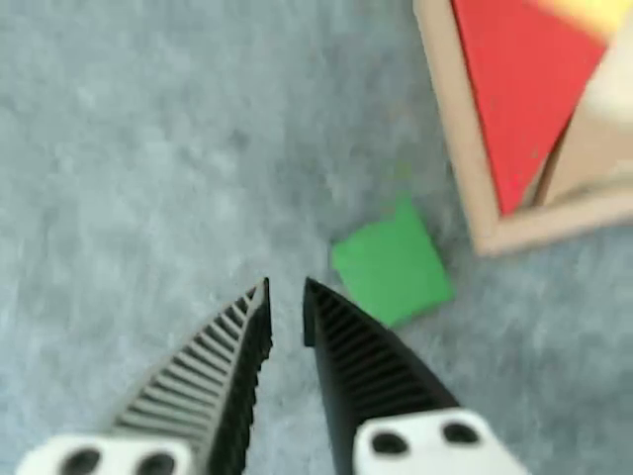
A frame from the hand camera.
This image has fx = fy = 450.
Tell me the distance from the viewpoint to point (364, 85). 6.6 in
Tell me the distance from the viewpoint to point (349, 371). 3.7 in
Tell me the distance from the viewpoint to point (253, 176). 6.8 in
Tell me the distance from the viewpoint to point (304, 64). 6.6 in
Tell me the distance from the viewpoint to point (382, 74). 6.6 in
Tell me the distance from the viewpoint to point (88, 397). 7.6 in
